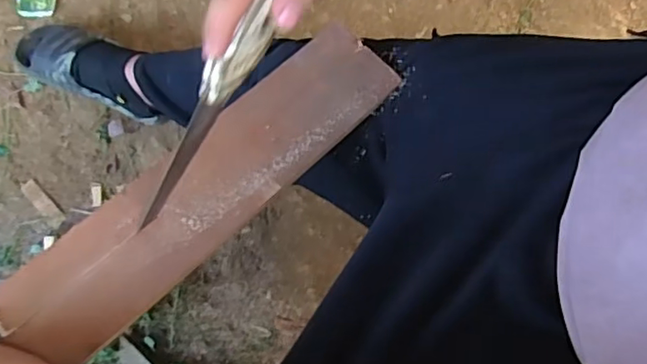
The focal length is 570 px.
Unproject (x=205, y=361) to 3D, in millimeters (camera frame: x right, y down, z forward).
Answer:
(-198, 305, 988)

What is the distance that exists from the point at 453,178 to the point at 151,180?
0.886ft

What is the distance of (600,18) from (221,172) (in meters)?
0.822

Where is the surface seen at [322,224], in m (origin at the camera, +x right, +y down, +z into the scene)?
(0.000, 0.075, 1.019)

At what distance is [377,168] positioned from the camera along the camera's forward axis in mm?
566

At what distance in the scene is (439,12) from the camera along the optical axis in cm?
105.1

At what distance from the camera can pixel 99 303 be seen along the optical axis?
48.7 cm

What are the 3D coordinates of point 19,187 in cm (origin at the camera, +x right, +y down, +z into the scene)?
(-53.2, 1.0, 105.4)

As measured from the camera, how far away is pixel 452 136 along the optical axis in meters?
0.507

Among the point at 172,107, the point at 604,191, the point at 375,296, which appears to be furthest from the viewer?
the point at 172,107

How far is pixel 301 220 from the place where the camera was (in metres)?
1.023

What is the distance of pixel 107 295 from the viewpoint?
0.490m

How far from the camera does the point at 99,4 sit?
1092 mm

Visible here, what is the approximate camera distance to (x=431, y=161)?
509 millimetres

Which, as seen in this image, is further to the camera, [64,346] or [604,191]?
[64,346]

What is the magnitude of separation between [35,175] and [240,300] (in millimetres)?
427

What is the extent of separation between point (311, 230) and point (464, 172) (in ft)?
1.837

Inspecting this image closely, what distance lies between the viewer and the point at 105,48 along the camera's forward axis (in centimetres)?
98.0

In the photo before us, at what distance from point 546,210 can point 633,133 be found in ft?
0.314

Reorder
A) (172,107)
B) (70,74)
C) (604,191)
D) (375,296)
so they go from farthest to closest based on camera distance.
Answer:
(70,74), (172,107), (375,296), (604,191)

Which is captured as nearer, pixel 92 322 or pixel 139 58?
pixel 92 322

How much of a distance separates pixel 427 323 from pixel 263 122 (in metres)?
0.246

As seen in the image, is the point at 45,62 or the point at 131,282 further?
the point at 45,62
